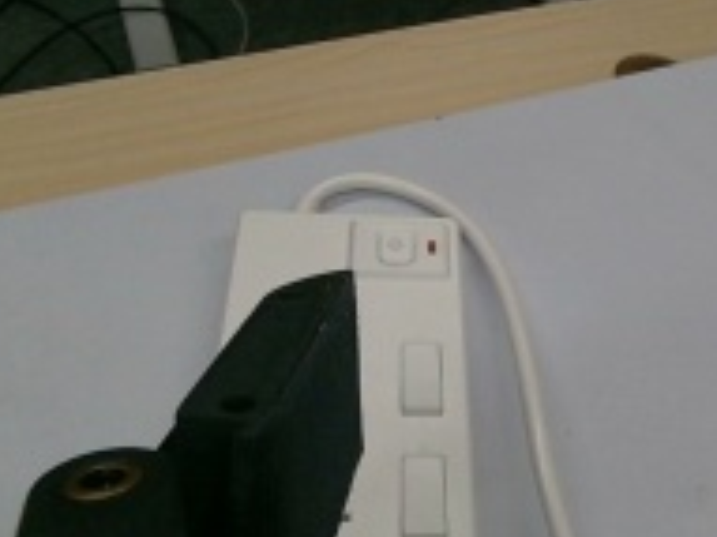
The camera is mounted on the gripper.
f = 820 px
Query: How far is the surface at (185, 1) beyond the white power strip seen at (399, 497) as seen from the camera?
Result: Looks like 135.0 cm.
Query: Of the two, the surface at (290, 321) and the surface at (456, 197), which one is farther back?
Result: The surface at (456, 197), by depth.
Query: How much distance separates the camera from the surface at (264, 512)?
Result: That's 7.5 cm.
